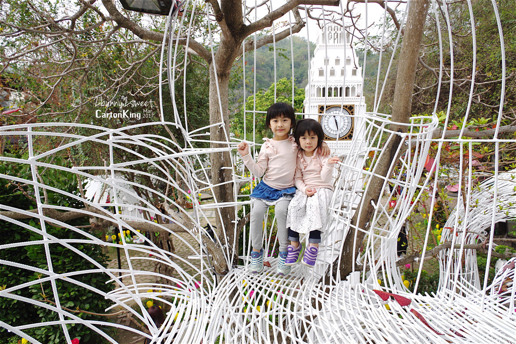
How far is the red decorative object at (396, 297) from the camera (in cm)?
123.3
